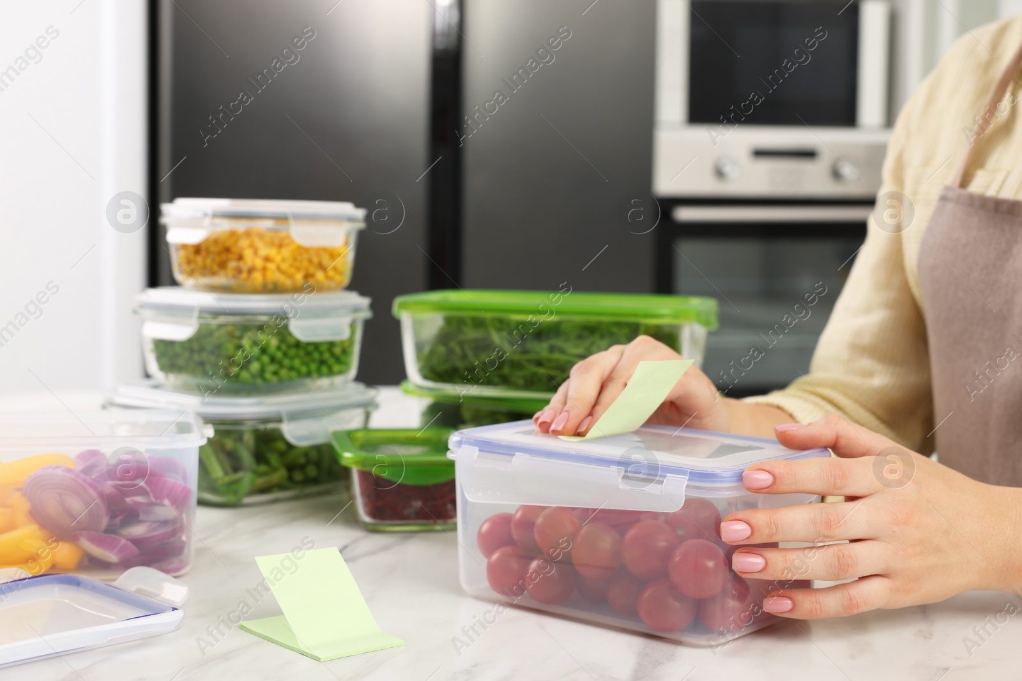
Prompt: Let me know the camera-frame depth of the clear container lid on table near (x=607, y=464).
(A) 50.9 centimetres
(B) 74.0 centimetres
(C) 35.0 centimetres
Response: (B)

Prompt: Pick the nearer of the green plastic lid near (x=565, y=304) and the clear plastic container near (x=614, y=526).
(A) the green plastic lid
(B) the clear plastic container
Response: (B)

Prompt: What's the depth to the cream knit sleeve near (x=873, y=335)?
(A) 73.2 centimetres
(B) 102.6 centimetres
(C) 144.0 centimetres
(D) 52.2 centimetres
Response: (B)

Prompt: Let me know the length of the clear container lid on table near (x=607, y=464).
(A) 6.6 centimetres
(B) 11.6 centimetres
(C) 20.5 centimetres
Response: (C)

